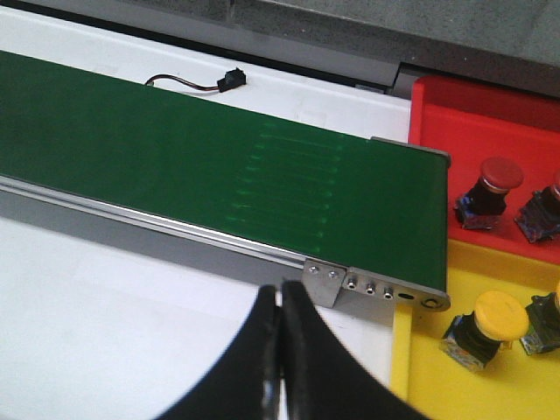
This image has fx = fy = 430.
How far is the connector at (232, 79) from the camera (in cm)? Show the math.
Real size ≈ 3.7 cm
Opposite edges: (218, 84), (244, 75)
Size in pixels = √((244 - 218)² + (84 - 75)²) = 28 px
Depth = focal length · real size / size in pixels = 430 · 3.7 / 28 = 56.8 cm
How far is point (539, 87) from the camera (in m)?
0.509
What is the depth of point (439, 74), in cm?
54.7
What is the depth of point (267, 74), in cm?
59.0
